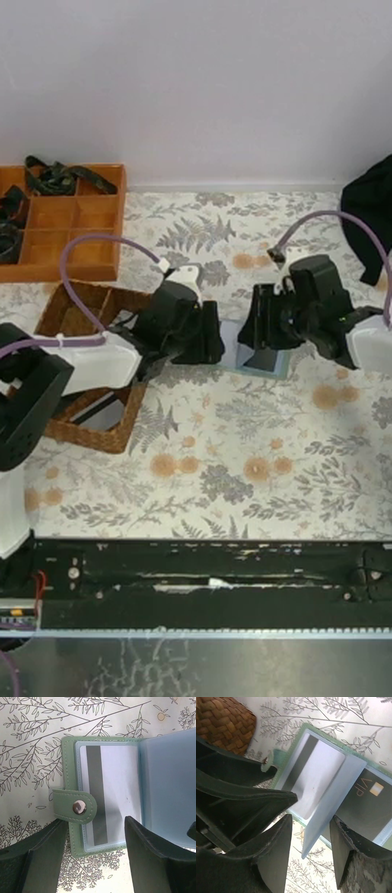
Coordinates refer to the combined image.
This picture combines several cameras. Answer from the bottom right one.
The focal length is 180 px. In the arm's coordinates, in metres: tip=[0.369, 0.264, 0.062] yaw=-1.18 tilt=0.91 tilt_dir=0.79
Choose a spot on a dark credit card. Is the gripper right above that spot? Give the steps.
Dark credit card: pixel (378, 803)
Spot straight below the gripper: (328, 812)
Error right in the image ≈ 0.049 m
Error up in the image ≈ 0.010 m
Image right, in the arm's axes = (cos(yaw), sin(yaw)) = (cos(-1.18), sin(-1.18)) = (0.381, -0.925)
Image up, in the arm's axes = (-sin(yaw), cos(yaw)) = (0.925, 0.381)
Move = error right × image right + error up × image up = 0.049 × (0.381, -0.925) + 0.010 × (0.925, 0.381) = (0.028, -0.042) m
Goal = tip + move = (0.369, 0.264) + (0.028, -0.042) = (0.397, 0.222) m
Distance to move = √(0.028² + (-0.042)²) = 0.050 m
Lined up (within 0.02 m)? 0.050 ≥ 0.02, so no
